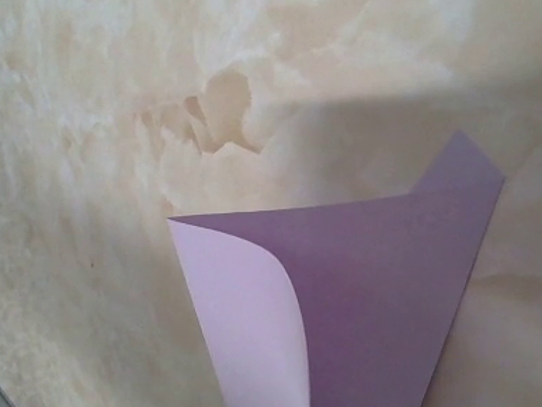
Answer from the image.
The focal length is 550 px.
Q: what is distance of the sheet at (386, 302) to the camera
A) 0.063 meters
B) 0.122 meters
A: B) 0.122 meters
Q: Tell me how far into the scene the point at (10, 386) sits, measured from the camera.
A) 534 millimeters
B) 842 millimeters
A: A) 534 millimeters
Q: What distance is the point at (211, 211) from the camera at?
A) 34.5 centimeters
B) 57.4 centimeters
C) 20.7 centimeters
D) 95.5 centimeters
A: C) 20.7 centimeters
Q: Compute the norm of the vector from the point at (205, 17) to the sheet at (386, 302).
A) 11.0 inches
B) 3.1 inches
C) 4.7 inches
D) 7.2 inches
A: C) 4.7 inches
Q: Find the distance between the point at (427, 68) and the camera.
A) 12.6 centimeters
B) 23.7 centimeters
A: A) 12.6 centimeters
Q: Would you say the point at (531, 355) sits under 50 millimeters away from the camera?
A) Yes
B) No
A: B) No
